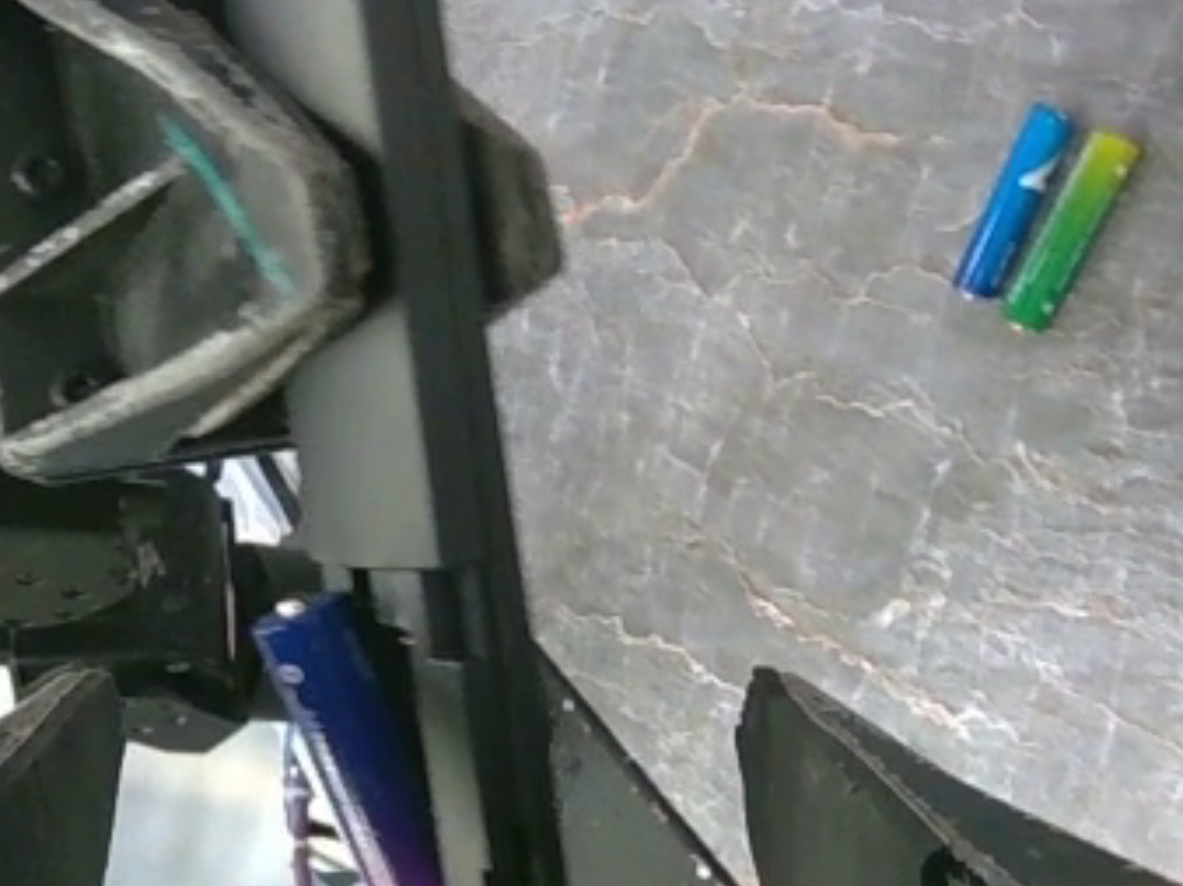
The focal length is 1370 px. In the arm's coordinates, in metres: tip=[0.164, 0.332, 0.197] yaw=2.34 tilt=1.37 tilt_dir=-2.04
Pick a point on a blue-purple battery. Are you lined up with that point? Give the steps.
Blue-purple battery: at (365, 786)
Spot straight below the gripper: (424, 702)
Error right in the picture ~ -0.001 m
Error up in the picture ~ -0.010 m
Picture right, in the arm's axes = (cos(yaw), sin(yaw)) = (cos(2.34), sin(2.34)) = (-0.696, 0.718)
Picture up, in the arm's axes = (-sin(yaw), cos(yaw)) = (-0.718, -0.696)
Move = error right * picture right + error up * picture up = -0.001 * (-0.696, 0.718) + (-0.010) * (-0.718, -0.696) = (0.008, 0.006) m
Target = tip + move = (0.164, 0.332) + (0.008, 0.006) = (0.172, 0.338) m
Length of the move = sqrt(0.008**2 + 0.006**2) = 0.010 m
Lined up (within 0.02 m)? 0.010 < 0.02, so yes
